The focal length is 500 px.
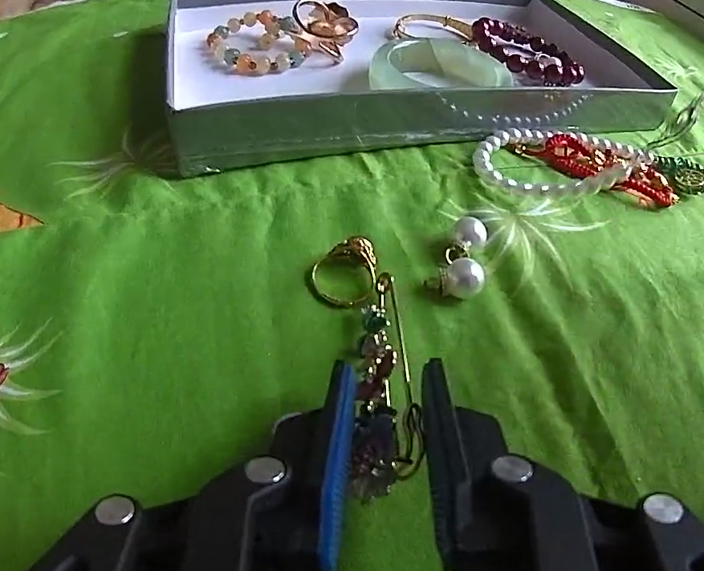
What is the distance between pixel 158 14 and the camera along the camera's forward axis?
12.25 inches

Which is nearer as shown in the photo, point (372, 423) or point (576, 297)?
point (372, 423)

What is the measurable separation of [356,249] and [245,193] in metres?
0.055

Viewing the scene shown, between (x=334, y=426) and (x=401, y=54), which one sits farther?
(x=401, y=54)

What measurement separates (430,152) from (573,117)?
0.289 ft

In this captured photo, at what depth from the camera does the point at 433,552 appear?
4.49 inches

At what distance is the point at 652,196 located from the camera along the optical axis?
20.5cm

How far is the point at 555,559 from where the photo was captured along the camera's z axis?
0.056 metres

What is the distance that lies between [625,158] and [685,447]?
0.164 metres

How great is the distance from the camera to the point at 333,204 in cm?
19.1

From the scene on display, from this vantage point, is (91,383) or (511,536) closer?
(511,536)

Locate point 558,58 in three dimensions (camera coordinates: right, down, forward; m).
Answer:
(0.128, -0.141, 0.267)

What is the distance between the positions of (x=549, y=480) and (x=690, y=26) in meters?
0.702

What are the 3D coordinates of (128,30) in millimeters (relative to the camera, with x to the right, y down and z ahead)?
(-161, -175, 289)

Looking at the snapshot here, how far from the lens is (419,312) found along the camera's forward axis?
162 millimetres

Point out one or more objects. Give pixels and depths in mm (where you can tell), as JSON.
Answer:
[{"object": "gold charm pin", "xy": [376, 349], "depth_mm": 144}, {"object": "green bedspread", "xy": [110, 289], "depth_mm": 156}, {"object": "ring", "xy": [339, 273]}]

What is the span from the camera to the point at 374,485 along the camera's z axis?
0.388 ft

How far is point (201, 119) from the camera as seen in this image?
17.5 centimetres
